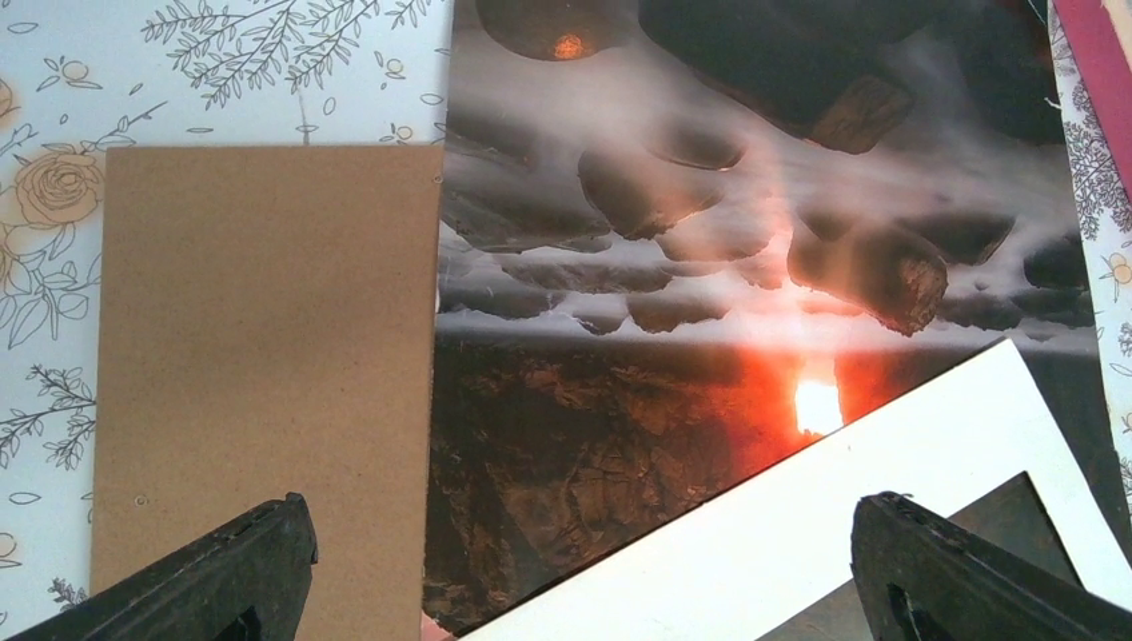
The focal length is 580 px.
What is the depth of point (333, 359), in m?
0.198
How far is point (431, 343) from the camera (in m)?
0.205
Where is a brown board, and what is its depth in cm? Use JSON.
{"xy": [264, 341], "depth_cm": 19.5}
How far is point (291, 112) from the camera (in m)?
0.215
